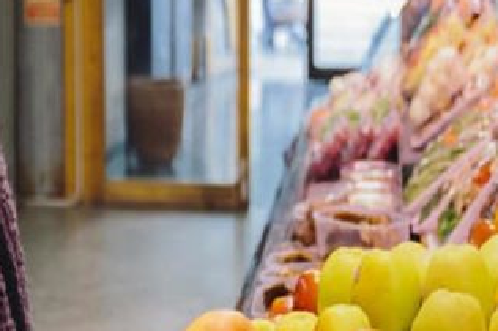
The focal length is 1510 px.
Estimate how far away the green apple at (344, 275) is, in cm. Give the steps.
Endpoints: (346, 247), (331, 306)
Actual size ≈ 8.7 cm
Apparent size = √((346 - 331)² + (306 - 247)²) = 61 px
Depth = focal length × actual size / apparent size = 1510 × 8.7 / 61 = 215.4 cm
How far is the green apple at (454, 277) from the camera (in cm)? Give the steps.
Endpoints: (425, 265), (495, 290)
Actual size ≈ 9.9 cm
Apparent size = √((495 - 425)² + (290 - 265)²) = 74 px
Depth = focal length × actual size / apparent size = 1510 × 9.9 / 74 = 202.0 cm
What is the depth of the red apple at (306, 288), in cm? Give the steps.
Endpoints: (308, 270), (306, 312)
Actual size ≈ 6.9 cm
Apparent size = √((308 - 306)² + (312 - 270)²) = 42 px
Depth = focal length × actual size / apparent size = 1510 × 6.9 / 42 = 248.1 cm
